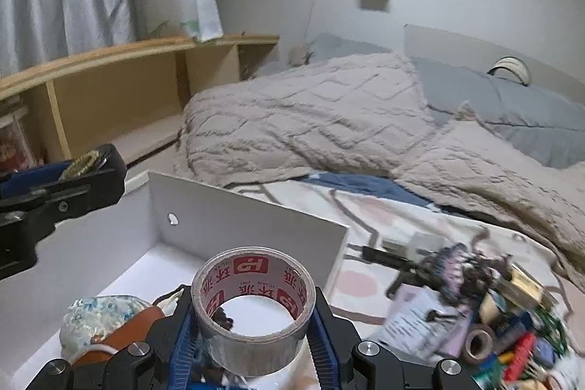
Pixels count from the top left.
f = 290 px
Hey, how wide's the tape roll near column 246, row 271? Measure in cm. around 4.0 centimeters
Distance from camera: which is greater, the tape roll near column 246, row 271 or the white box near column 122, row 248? the white box
